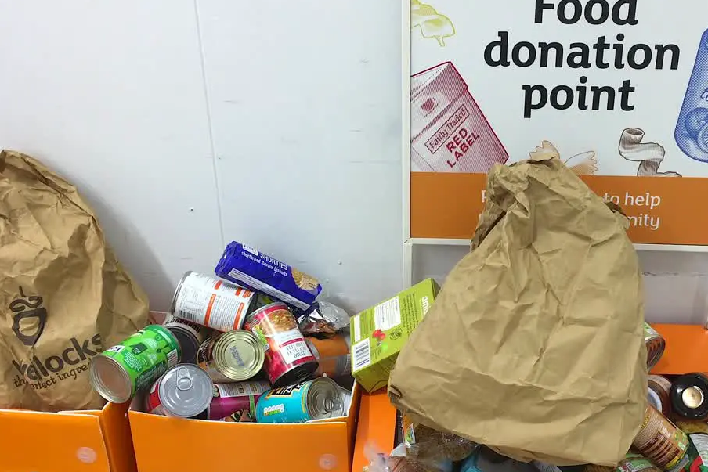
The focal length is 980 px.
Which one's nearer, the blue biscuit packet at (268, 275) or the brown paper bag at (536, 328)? the brown paper bag
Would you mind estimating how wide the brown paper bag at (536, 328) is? ~0.34 metres
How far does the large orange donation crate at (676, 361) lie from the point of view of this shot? ~1.39 metres
